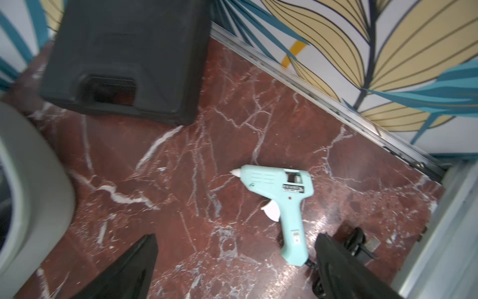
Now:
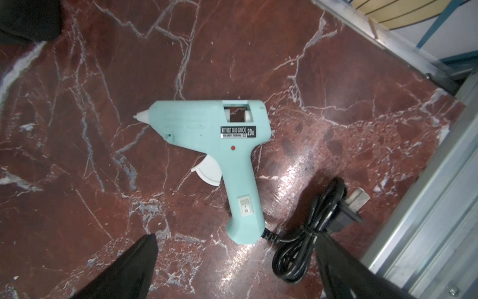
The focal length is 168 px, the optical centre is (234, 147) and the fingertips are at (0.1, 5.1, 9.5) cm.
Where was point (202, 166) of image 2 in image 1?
[267, 207]
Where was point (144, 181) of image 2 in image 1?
[224, 212]
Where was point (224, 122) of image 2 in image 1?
[285, 182]
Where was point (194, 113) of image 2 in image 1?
[268, 174]
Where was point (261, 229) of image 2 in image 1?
[306, 256]
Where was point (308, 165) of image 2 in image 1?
[337, 216]
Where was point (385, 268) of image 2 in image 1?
out of view
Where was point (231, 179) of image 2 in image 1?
[287, 218]
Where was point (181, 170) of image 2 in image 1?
[250, 208]
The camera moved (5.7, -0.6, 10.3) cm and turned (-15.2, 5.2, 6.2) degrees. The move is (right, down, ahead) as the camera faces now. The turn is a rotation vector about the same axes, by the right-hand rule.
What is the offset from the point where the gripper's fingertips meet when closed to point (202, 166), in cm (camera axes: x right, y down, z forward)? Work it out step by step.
Same point in image 1: (267, 207)
Lens distortion: small
With the camera's turn undone = (267, 207) rotated by (15.2, -5.2, -6.2) degrees = (254, 157)
Parallax in x = 254 − 202 = 52 px
Pixels from centre = 254 − 234 = 20 px
Depth = (focal length × move right − pixels from centre × move ahead) / parallax = (168 × 5.7 − 20 × 10.3) / 52 = (957.6 − 206) / 52 = 751.6 / 52 = 14.5 cm
Right of the camera = (x − centre x) × depth / focal length = (202 − 234) × 14.5 / 168 = -2.8 cm
Down from the camera = (y − centre y) × depth / focal length = (166 − 147) × 14.5 / 168 = 1.6 cm
From the fingertips = (right, down, depth) − fingertips = (-2.8, 1.6, 14.5) − (0.1, 5.1, 9.5) = (-2.9, -3.5, 5.0) cm
Between the fingers? no
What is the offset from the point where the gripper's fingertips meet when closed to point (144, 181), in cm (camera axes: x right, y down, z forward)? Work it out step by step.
Same point in image 1: (224, 212)
Lens distortion: small
With the camera's turn undone = (224, 212) rotated by (15.2, -5.2, -6.2) degrees = (214, 166)
Parallax in x = 214 − 144 = 70 px
Pixels from centre = 214 − 234 = -20 px
Depth = (focal length × move right − pixels from centre × move ahead) / parallax = (168 × 5.7 − (-20) × 10.3) / 70 = (957.6 − (-206)) / 70 = 1163.6 / 70 = 16.6 cm
Right of the camera ≈ -9.0 cm
Down from the camera ≈ 3.2 cm
From the fingertips = (right, down, depth) − fingertips = (-9.0, 3.2, 16.6) − (0.1, 5.1, 9.5) = (-9.1, -1.9, 7.1) cm
Between the fingers? no
